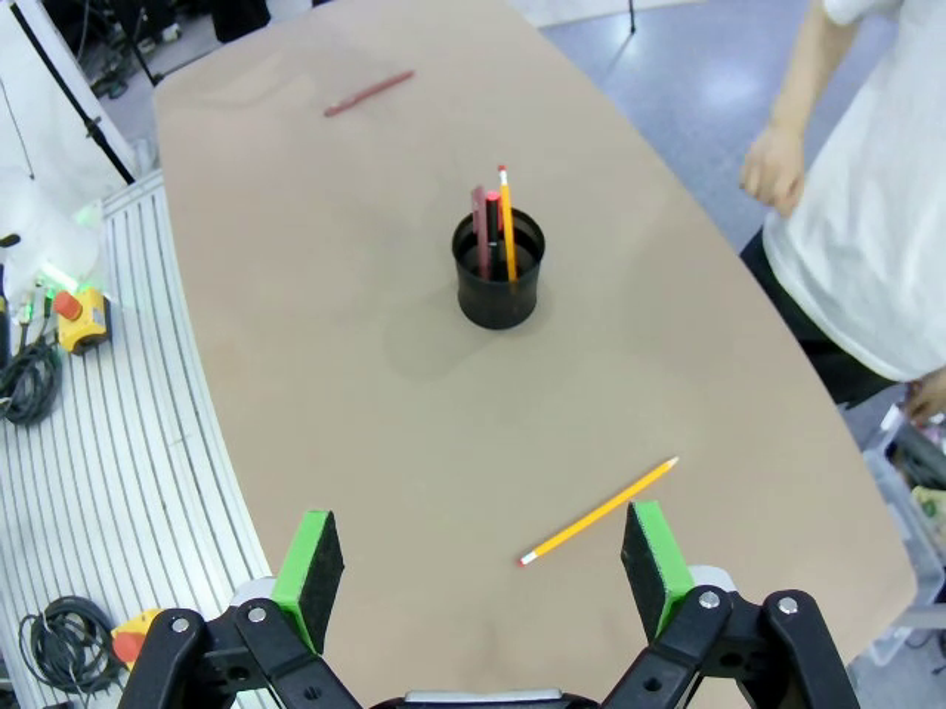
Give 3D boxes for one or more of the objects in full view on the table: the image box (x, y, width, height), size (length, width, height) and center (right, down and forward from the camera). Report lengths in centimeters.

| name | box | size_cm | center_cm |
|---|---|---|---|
| black pen holder | [452, 208, 93, 121] | [8.6, 8.5, 9.0] | [2.6, -7.6, 51.6] |

